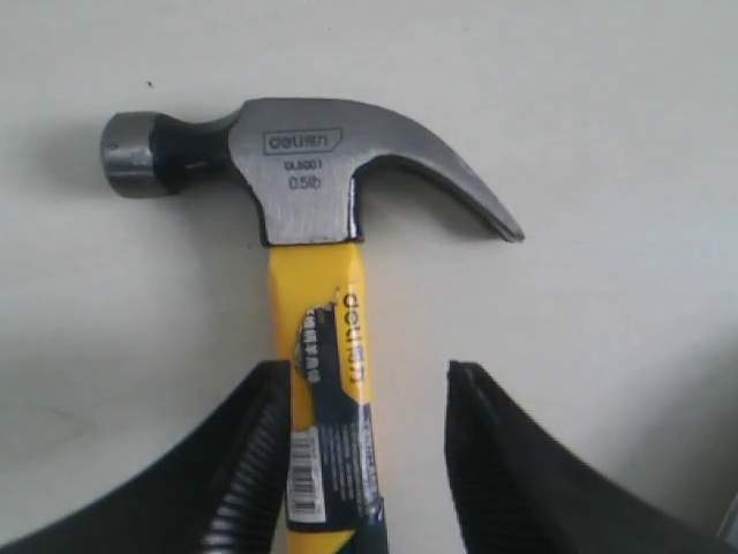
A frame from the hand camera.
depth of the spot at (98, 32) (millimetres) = 167
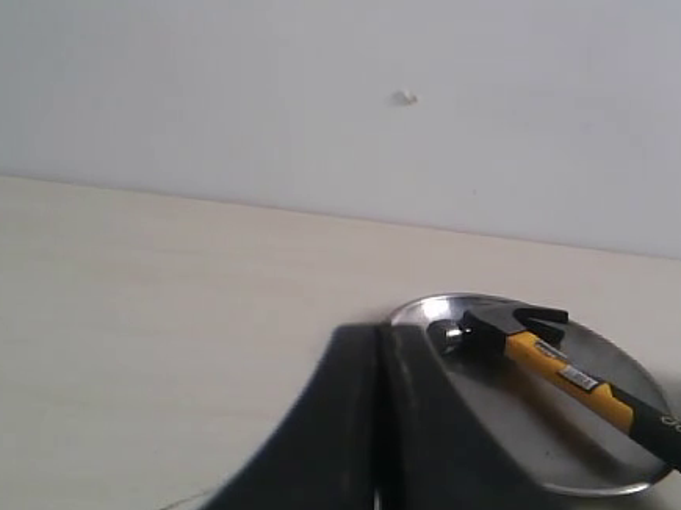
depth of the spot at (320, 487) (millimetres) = 76
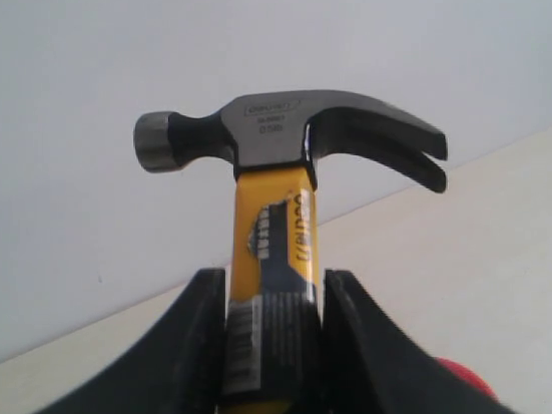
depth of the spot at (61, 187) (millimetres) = 390
